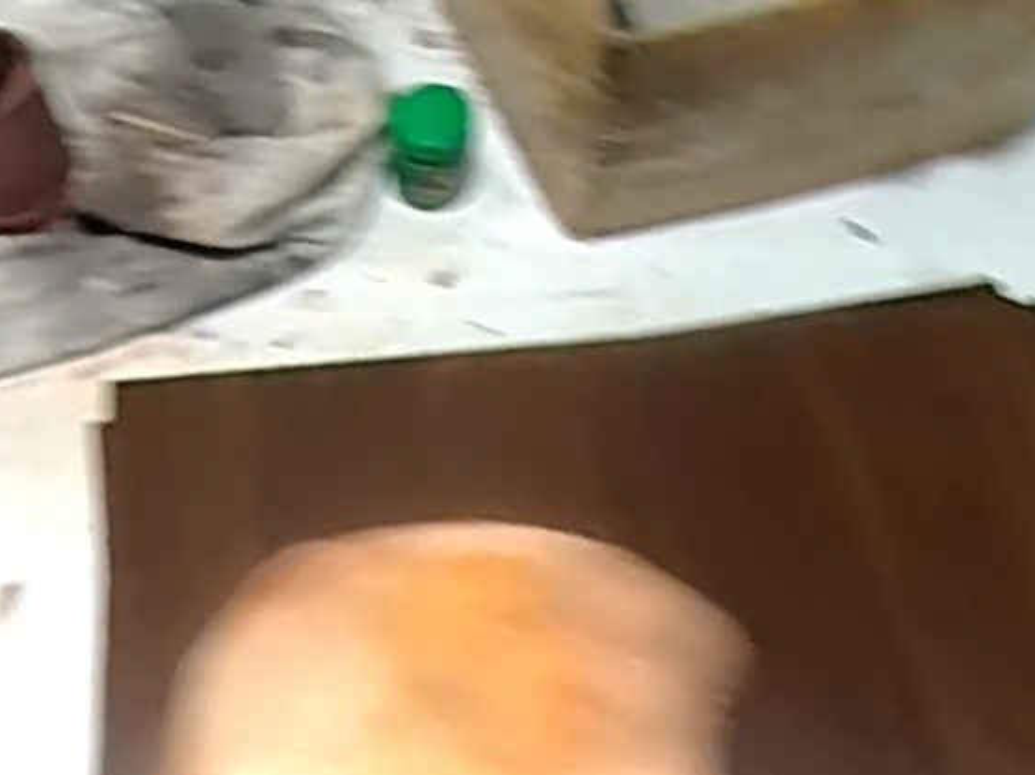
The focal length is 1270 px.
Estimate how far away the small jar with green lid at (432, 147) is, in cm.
57.9
